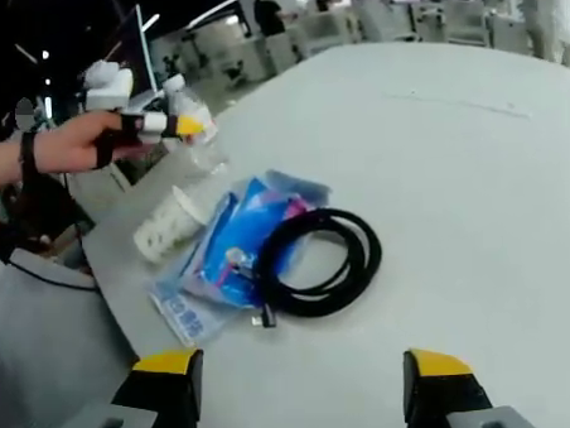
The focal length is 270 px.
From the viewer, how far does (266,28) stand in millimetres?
2851

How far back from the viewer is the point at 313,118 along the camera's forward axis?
1.555 ft

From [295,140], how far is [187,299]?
11.82 inches

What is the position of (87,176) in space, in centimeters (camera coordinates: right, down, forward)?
(-134.0, -27.2, 143.9)

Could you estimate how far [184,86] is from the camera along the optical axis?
35.4 cm

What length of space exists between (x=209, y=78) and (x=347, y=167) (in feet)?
15.185

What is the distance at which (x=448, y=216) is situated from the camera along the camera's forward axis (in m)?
0.224

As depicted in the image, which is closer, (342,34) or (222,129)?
(222,129)

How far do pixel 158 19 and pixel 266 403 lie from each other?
5.328 metres

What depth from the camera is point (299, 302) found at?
202mm

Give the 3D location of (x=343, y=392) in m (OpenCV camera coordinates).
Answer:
(0.040, 0.122, 0.151)

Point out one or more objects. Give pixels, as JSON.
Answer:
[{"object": "black cable", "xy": [315, 264]}]

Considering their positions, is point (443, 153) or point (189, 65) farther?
point (189, 65)

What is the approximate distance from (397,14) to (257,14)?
172.0 centimetres

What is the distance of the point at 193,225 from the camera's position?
0.299 metres

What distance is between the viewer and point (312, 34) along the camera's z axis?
2.317 metres

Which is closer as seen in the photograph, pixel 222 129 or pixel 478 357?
pixel 478 357

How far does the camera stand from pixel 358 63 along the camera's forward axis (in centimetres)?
68.9
